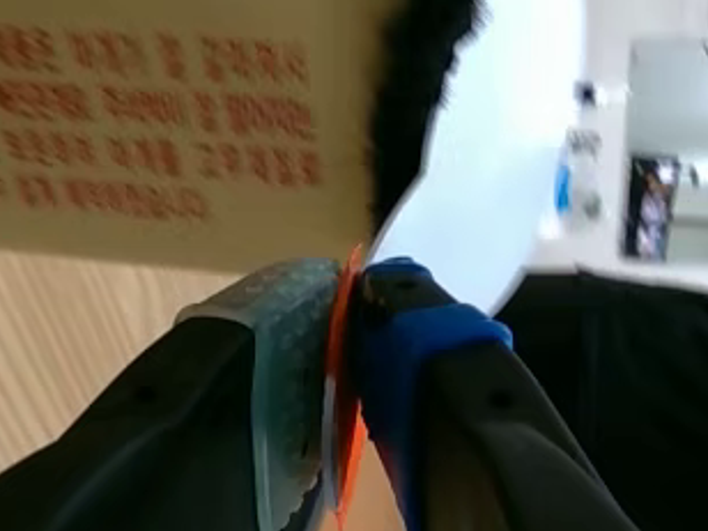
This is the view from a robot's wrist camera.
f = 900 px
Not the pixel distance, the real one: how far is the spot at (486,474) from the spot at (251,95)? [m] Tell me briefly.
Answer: About 0.08 m apart.
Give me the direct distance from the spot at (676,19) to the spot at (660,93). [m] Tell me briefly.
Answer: Roughly 0.22 m in a straight line.
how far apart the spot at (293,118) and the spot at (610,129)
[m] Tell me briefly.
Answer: Just about 2.31 m.
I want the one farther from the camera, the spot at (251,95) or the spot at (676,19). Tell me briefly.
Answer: Probably the spot at (676,19).
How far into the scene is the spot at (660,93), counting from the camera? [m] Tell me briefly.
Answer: About 2.41 m.
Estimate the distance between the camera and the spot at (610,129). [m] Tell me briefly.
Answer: About 2.32 m.
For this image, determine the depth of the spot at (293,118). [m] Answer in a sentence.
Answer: I'd estimate 0.14 m.
